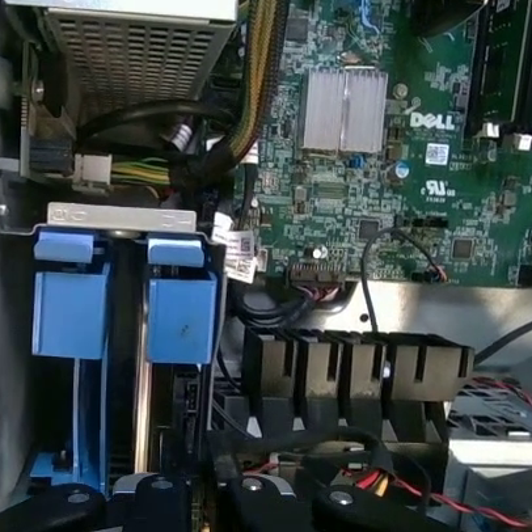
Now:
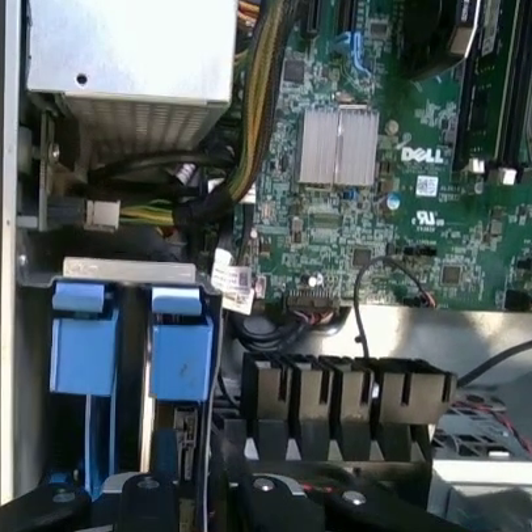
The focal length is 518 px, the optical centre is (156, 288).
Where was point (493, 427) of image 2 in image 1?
[509, 408]
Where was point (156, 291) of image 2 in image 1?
[153, 241]
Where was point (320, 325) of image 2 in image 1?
[324, 302]
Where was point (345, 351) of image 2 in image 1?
[352, 327]
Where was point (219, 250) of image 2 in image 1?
[219, 215]
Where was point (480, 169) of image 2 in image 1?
[494, 134]
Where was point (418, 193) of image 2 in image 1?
[428, 161]
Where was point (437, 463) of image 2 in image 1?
[453, 443]
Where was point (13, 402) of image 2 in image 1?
out of view
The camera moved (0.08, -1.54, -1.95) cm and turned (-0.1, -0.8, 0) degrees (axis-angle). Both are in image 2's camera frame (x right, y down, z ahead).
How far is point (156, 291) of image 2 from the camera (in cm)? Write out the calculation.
Match in image 1: (153, 241)
Lens distortion: small
Without the rotation = (153, 241) rotated by (0.1, 0.8, 0) degrees = (160, 240)
Shift in y = 240 - 291 = -51 px
Pixels from centre = 240 - 288 = -48 px
Depth = (focal length · move down - pixels from centre · move ahead) / shift = (518 · (-1.54) - (-48) · (-1.95)) / (-51) = (-797.72 - 93.6) / (-51) = -891.32 / (-51) = 17.5 cm
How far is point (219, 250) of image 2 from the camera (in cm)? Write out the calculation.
Match in image 1: (219, 215)
Lens distortion: small
Without the rotation = (219, 215) rotated by (0.1, 0.8, 0) degrees = (226, 214)
Shift in y = 214 - 250 = -36 px
Pixels from centre = 214 - 288 = -74 px
Depth = (focal length · move down - pixels from centre · move ahead) / shift = (518 · (-1.54) - (-74) · (-1.95)) / (-36) = (-797.72 - 144.3) / (-36) = -942.02 / (-36) = 26.2 cm
